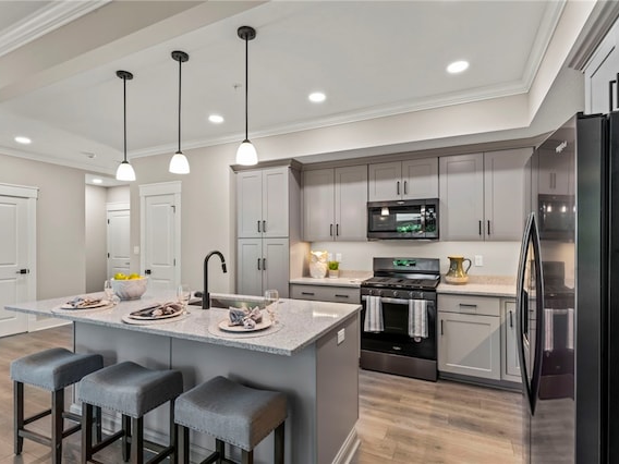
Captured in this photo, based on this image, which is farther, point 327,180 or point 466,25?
point 327,180

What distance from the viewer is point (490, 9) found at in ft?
6.70

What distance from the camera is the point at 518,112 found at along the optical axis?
120 inches

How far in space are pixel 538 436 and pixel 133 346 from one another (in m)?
2.40

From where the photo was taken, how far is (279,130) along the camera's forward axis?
412 centimetres

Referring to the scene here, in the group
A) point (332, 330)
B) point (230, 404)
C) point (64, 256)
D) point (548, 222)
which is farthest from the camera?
point (64, 256)

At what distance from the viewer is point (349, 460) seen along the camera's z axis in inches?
84.8

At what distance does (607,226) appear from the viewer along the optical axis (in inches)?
36.9

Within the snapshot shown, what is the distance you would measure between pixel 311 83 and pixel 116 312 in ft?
7.82

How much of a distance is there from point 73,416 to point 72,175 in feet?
16.2

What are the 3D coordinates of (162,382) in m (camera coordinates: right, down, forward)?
(-0.83, 0.85, 1.89)

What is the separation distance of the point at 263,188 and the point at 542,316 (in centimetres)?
353

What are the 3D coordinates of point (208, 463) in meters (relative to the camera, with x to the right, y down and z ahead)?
(-0.54, 1.25, 1.82)

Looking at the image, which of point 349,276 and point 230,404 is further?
point 349,276

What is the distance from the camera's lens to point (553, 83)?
7.13 feet

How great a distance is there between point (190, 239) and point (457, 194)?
3526 millimetres

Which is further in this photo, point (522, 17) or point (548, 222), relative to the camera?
point (522, 17)

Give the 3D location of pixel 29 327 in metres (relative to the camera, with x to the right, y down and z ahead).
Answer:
(-4.38, 1.49, 5.23)

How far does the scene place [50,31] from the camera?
2.18 meters

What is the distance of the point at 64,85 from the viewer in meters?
3.05

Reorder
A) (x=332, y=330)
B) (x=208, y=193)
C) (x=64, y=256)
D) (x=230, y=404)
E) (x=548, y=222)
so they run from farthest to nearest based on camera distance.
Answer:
(x=64, y=256)
(x=208, y=193)
(x=332, y=330)
(x=230, y=404)
(x=548, y=222)

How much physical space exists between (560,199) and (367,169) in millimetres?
3043

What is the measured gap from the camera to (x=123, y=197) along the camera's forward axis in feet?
25.5
